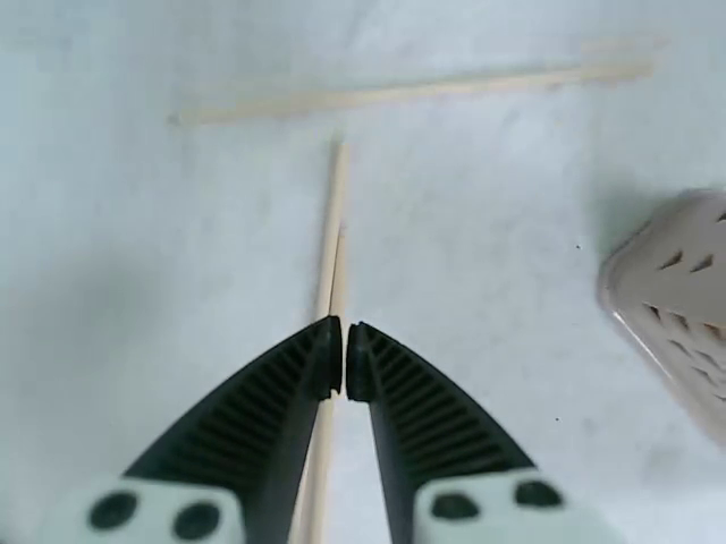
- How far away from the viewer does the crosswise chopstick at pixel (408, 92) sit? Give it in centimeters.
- Around 21.1 centimeters.
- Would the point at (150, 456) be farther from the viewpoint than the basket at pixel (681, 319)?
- nope
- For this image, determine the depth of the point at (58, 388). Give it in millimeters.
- Around 208 millimeters.
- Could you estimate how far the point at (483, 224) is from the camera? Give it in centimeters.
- I'd say 21.7 centimeters.
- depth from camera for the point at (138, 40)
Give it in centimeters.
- 20.0 centimeters, roughly.
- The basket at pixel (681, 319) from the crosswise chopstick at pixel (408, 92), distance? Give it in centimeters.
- approx 13.7 centimeters
